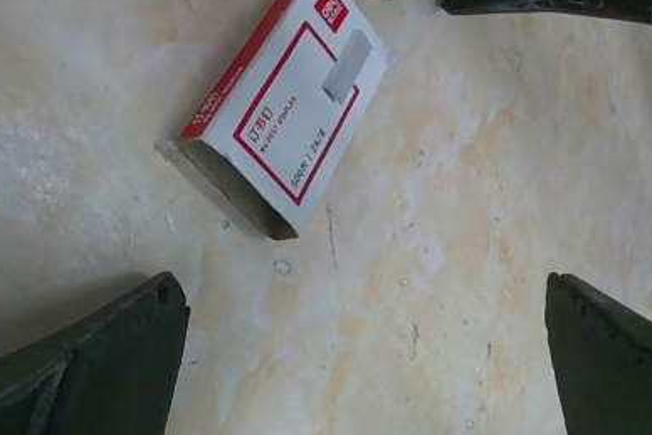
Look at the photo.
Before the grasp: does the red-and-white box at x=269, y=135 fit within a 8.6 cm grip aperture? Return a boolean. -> true
